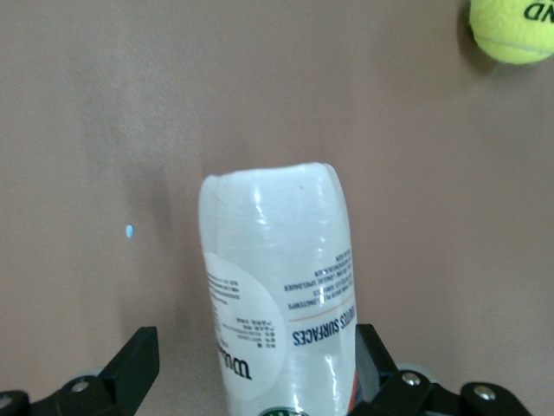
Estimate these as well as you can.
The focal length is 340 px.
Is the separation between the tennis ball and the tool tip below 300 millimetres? yep
